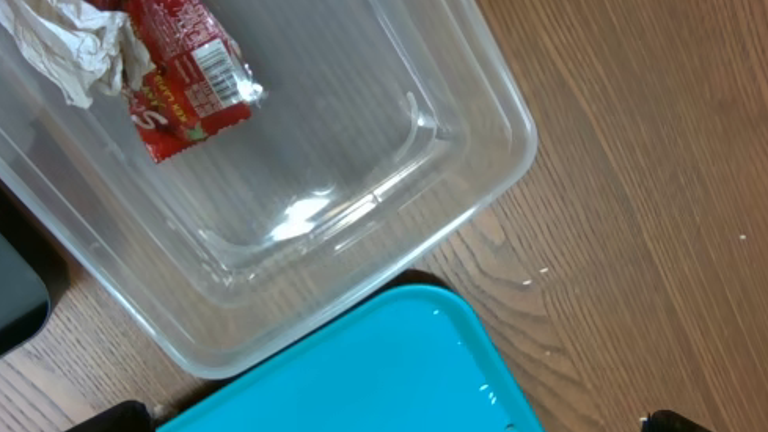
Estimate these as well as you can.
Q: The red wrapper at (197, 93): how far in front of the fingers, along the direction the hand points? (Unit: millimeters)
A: The red wrapper at (197, 93) lies ahead of the gripper tips, along the gripper axis, by 199 mm.
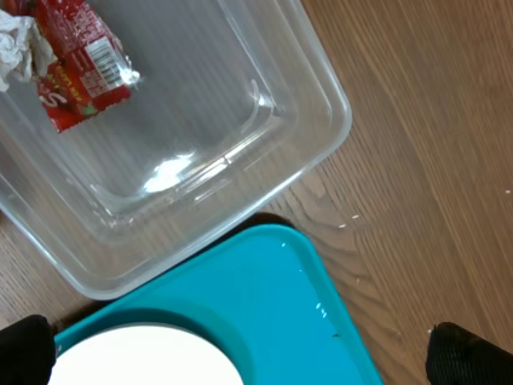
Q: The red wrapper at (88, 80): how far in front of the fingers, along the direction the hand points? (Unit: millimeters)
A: The red wrapper at (88, 80) lies ahead of the gripper tips, along the gripper axis, by 203 mm.
